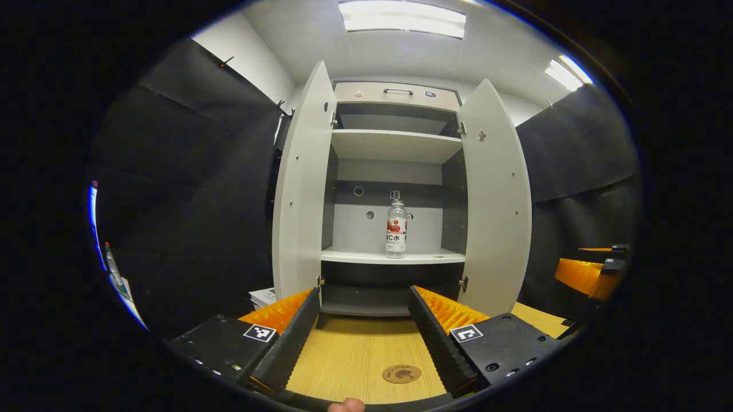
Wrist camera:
1. How far away does the bottle at (395, 229) sit from the point where this was shot, in centimetres? Leave out the unit.
51.7
2. What distance is point (267, 331) from the camera at, in centimetres? Leave out the unit.
6.5
3. What's the camera's distance to point (335, 313), in centimetres? Leave out the unit.
47.2
4. Need to know if point (494, 200) is further from the camera than point (419, 337). (Y/N)
N
5. Given 200 centimetres, is point (384, 226) nearer the camera than that? (Y/N)
Y
6. What is the distance between the camera and point (227, 179), in centimetres? Leave out the unit.
70.1
